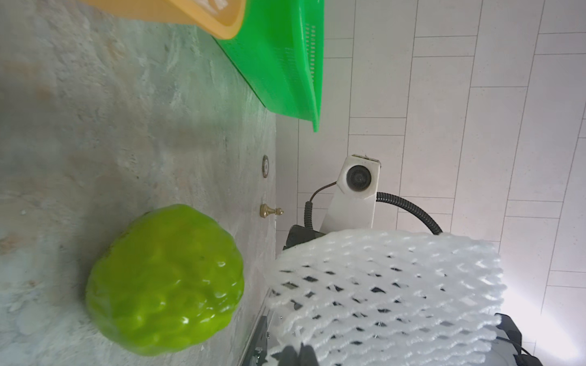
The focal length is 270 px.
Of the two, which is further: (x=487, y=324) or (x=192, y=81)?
(x=192, y=81)

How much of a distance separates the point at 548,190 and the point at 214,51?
0.731m

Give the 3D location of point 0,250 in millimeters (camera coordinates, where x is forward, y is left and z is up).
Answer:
(100, 107, -23)

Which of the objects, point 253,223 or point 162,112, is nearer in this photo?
point 162,112

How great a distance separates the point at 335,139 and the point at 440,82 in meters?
0.250

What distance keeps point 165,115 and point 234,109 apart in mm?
144

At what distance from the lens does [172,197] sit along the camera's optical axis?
211mm

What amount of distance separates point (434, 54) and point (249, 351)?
646mm

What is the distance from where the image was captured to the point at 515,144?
1.935 ft

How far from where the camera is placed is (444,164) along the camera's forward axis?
0.621m

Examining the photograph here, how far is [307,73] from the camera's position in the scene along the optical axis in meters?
0.265

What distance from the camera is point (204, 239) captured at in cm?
13.9

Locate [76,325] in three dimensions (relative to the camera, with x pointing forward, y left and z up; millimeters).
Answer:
(130, 105, -65)

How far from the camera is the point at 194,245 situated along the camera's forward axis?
134mm

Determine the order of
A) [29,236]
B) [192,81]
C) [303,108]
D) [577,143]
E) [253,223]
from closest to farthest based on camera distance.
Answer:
[29,236] → [192,81] → [303,108] → [253,223] → [577,143]

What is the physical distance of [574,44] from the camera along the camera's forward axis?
0.545 metres

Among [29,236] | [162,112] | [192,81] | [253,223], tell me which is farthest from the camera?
[253,223]

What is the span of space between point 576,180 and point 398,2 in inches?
20.68

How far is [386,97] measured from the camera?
0.617 m

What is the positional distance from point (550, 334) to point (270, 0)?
908 millimetres

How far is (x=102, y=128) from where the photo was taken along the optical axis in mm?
146

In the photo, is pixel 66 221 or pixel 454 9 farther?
pixel 454 9

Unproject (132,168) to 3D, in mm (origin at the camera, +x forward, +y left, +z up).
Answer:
(167, 97, 8)
